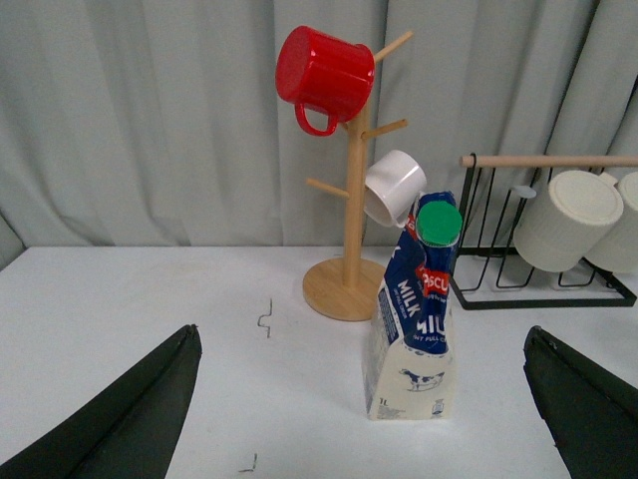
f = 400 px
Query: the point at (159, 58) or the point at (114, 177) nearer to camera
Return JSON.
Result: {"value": "point at (159, 58)"}
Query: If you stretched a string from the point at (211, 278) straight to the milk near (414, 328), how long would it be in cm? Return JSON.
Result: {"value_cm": 34.0}
